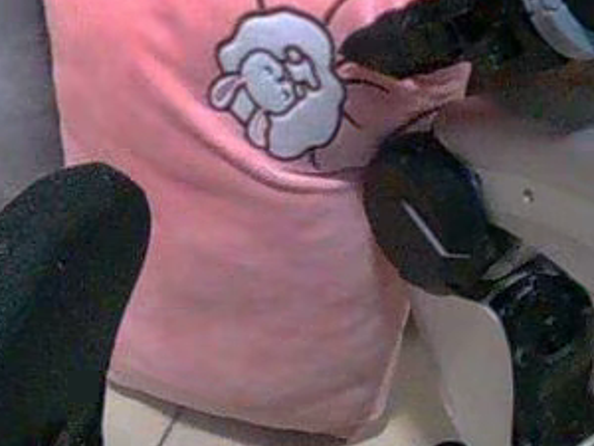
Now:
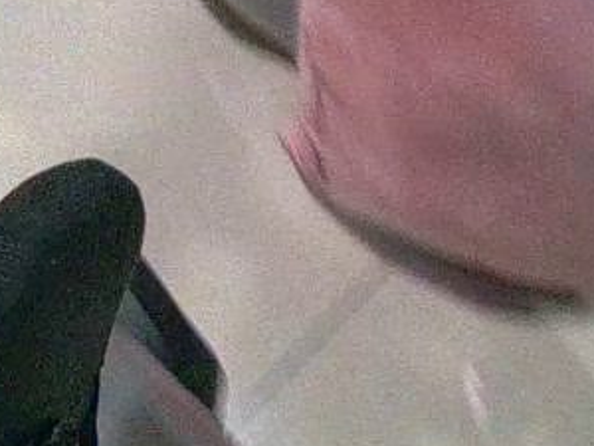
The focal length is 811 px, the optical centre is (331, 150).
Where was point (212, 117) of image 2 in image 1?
out of view
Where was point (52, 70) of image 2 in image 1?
out of view
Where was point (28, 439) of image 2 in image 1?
on the gripper
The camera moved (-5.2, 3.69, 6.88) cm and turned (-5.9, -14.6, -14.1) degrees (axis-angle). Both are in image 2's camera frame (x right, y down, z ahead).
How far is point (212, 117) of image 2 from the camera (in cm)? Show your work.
In image 1: out of view, so can't triangulate
Estimated depth ≈ 61.0 cm
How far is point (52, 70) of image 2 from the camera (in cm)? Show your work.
In image 1: out of view, so can't triangulate
Estimated depth ≈ 62.6 cm
